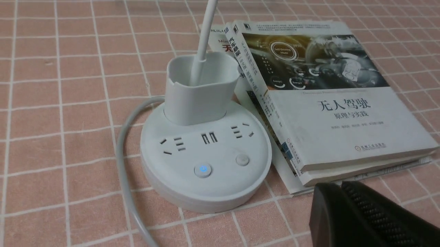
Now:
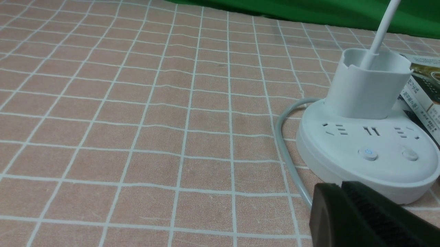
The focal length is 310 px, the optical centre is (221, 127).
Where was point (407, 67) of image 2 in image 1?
[235, 68]
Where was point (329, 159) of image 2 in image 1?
[167, 186]
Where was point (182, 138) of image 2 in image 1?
[2, 189]
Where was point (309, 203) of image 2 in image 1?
[150, 240]
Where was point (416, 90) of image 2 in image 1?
[255, 71]
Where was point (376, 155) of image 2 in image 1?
[211, 170]
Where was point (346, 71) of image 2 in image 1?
[173, 87]
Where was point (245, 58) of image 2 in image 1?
[80, 44]
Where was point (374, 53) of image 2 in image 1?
[201, 60]
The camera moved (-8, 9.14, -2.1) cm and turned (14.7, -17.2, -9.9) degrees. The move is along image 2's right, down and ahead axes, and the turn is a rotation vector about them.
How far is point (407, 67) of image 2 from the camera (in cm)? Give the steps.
In image 1: (235, 68)
Lens distortion: small
Without the rotation = (235, 68) rotated by (-14.7, 17.2, 9.9) degrees = (335, 159)
Disparity in y = 159 - 67 = 92 px
Pixels from centre = 159 - 127 = 32 px
Depth = (focal length × move down - pixels from centre × move ahead) / disparity = (310 × 9.14 - 32 × (-2.1)) / 92 = (2833.4 - (-67.2)) / 92 = 2900.6 / 92 = 31.5 cm
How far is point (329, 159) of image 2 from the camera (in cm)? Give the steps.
In image 1: (167, 186)
Lens distortion: small
Without the rotation = (167, 186) rotated by (-14.7, 17.2, 9.9) degrees = (243, 271)
Disparity in y = 271 - 159 = 112 px
Pixels from centre = 271 - 127 = 144 px
Depth = (focal length × move down - pixels from centre × move ahead) / disparity = (310 × 9.14 - 144 × (-2.1)) / 112 = (2833.4 - (-302.4)) / 112 = 3135.8 / 112 = 28.0 cm
